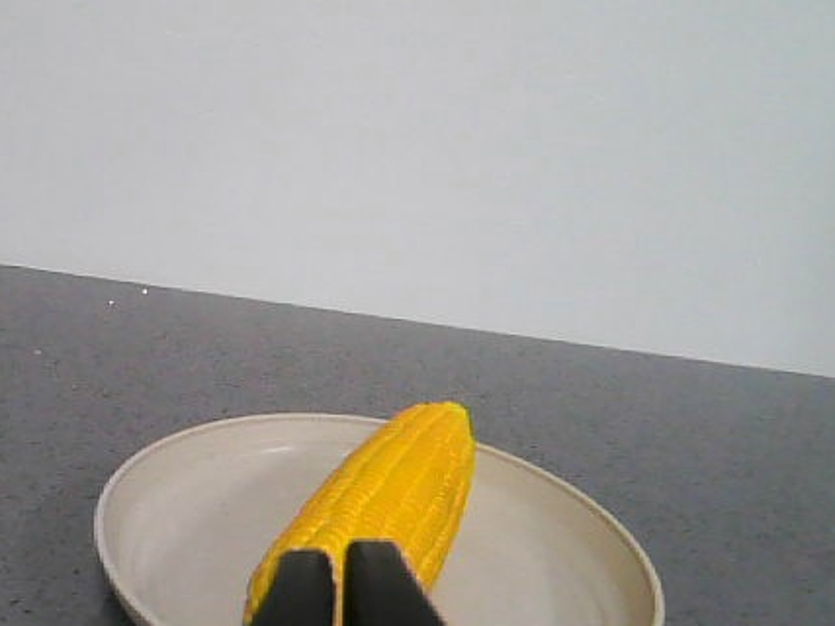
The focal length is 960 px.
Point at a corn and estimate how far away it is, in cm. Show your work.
Position in the image: (386, 495)
Opposite edges: (319, 488), (434, 582)
Apparent span = √((434 − 319)² + (582 − 488)²) = 149 px
Real span ≈ 5.1 cm
Depth = focal length × real span ÷ apparent span = 960 × 5.1 ÷ 149 = 32.9 cm
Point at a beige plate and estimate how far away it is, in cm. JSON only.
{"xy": [571, 585], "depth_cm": 35.8}
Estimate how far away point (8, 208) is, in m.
0.683
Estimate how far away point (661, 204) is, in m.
0.660
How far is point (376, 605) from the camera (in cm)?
9.8
